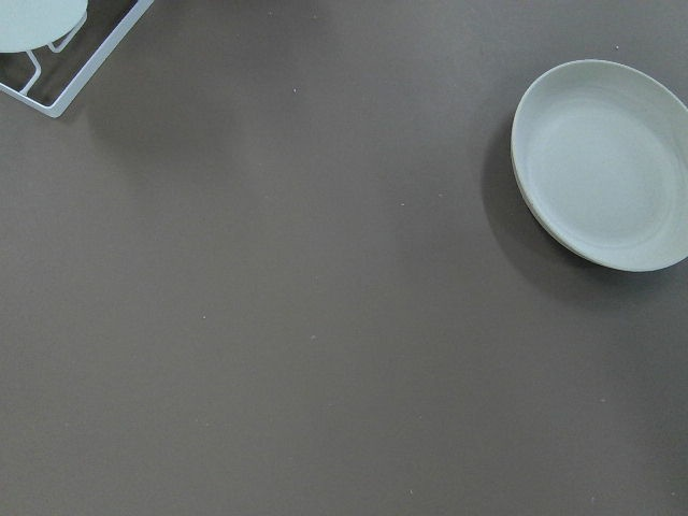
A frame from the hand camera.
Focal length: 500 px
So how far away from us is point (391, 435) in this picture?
Looks like 36.9 cm.
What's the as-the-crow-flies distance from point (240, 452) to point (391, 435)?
approx 10.9 cm
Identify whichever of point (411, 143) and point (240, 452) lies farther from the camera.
I'd go with point (411, 143).
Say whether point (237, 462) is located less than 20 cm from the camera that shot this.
No.
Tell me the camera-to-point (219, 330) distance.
About 36.6 cm.
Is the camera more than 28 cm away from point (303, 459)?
Yes.
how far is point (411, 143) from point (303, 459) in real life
The distance is about 26.8 cm.
